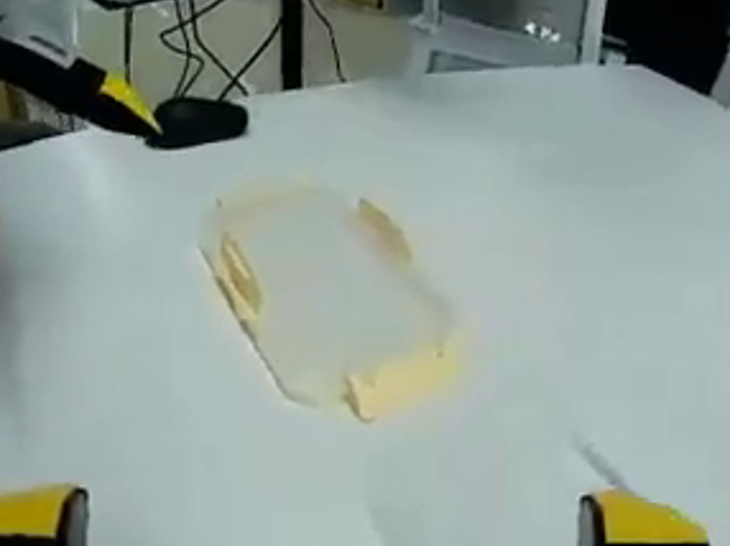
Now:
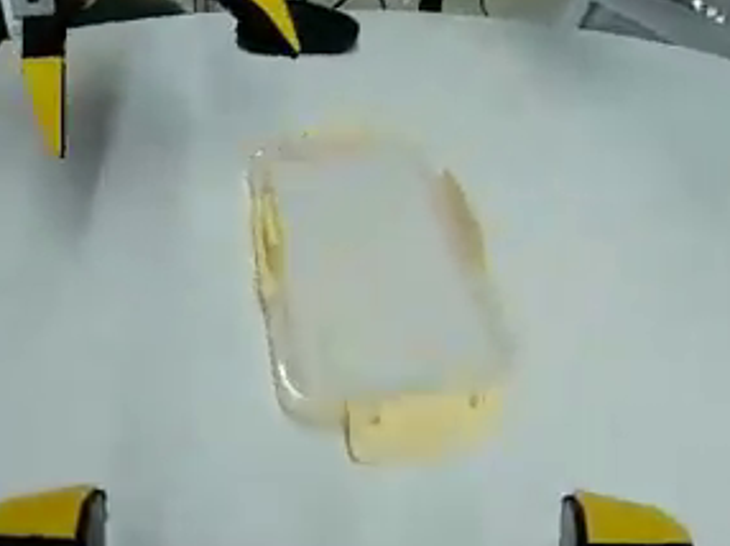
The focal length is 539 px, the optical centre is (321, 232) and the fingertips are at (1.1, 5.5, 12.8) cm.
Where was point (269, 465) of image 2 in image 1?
[294, 441]
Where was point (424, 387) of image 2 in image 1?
[396, 354]
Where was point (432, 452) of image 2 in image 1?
[418, 398]
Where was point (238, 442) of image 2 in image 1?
[262, 432]
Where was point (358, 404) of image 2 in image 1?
[357, 376]
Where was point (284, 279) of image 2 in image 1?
[261, 304]
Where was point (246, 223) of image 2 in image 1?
[208, 277]
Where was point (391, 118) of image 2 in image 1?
[301, 174]
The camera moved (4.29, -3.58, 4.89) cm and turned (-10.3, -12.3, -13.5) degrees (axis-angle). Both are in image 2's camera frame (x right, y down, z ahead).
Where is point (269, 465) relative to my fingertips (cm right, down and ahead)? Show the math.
Same point in image 1: (294, 441)
Lens distortion: noticeable, but triangulation still works here
Without the rotation = (294, 441) rotated by (10.3, 12.3, 13.5) degrees = (373, 339)
Disparity in y = 339 − 465 = -126 px
Pixels from centre = 339 − 232 = 107 px
Depth = (focal length × move down − pixels from centre × move ahead) ÷ disparity = (539 × (-3.58) − 107 × 4.89) ÷ (-126) = (-1929.62 − 523.23) ÷ (-126) = -2452.85 ÷ (-126) = 19.5 cm
Right of the camera ≈ -2.0 cm
Down from the camera ≈ 9.0 cm
Offset = (right, down, depth) − fingertips = (-2.0, 9.0, 19.5) − (1.1, 5.5, 12.8) = (-3.1, 3.5, 6.7) cm
Is that point where the fingertips would close? no
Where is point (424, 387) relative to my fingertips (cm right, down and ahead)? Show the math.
Same point in image 1: (396, 354)
Lens distortion: small
Without the rotation = (396, 354) rotated by (10.3, 12.3, 13.5) degrees = (494, 287)
Disparity in y = 287 − 387 = -100 px
Pixels from centre = 287 − 232 = 55 px
Depth = (focal length × move down − pixels from centre × move ahead) ÷ disparity = (539 × (-3.58) − 55 × 4.89) ÷ (-100) = (-1929.62 − 268.95) ÷ (-100) = -2198.57 ÷ (-100) = 22.0 cm
Right of the camera ≈ 4.4 cm
Down from the camera ≈ 6.6 cm
Offset = (right, down, depth) − fingertips = (4.4, 6.6, 22.0) − (1.1, 5.5, 12.8) = (3.3, 1.1, 9.2) cm
Is that point where the fingertips would close? no
